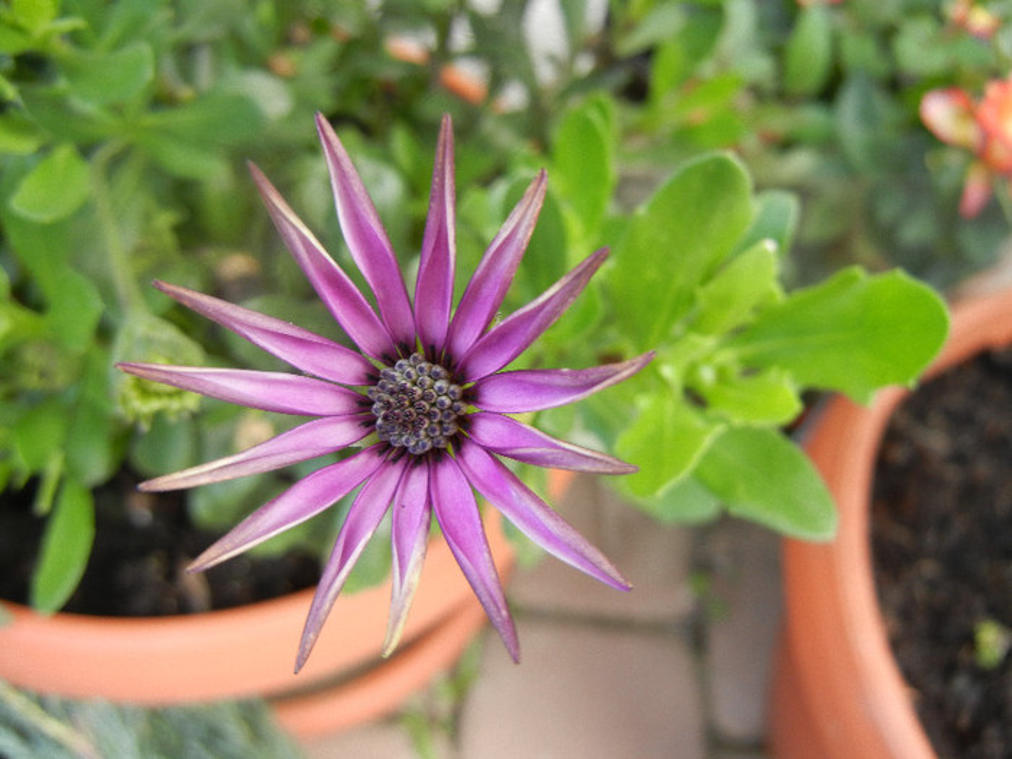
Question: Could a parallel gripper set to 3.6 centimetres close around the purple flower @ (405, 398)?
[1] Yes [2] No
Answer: [2]

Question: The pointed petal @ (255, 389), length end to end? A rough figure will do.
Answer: 3 centimetres

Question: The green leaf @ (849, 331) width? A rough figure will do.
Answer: 2 centimetres

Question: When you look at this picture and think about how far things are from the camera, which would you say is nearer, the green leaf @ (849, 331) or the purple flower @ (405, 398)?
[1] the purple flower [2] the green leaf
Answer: [1]

